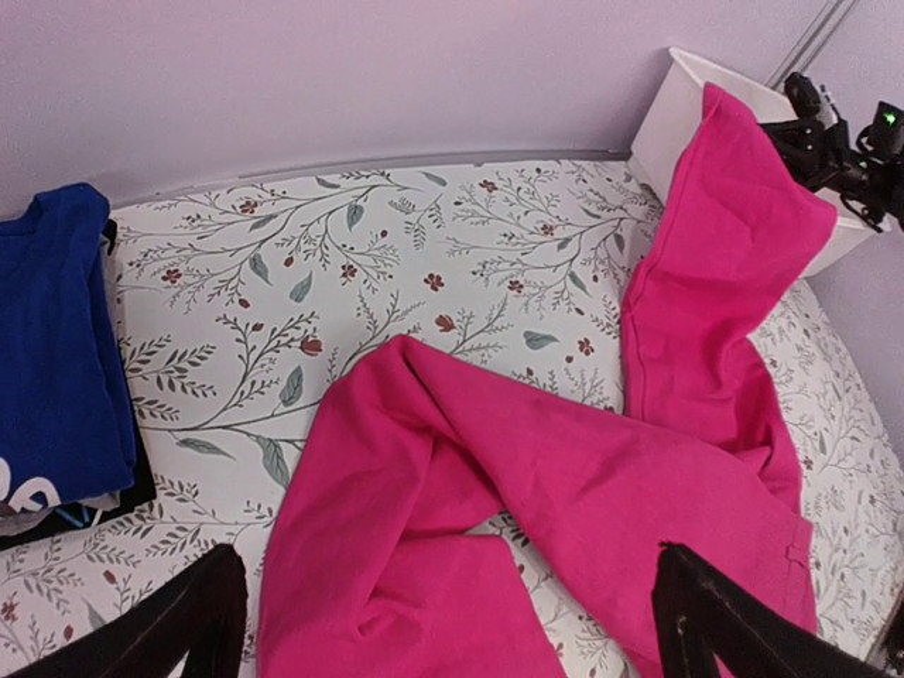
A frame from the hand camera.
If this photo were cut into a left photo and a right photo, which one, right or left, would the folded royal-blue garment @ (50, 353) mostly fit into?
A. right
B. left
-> B
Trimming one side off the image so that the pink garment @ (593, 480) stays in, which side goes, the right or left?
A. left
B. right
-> A
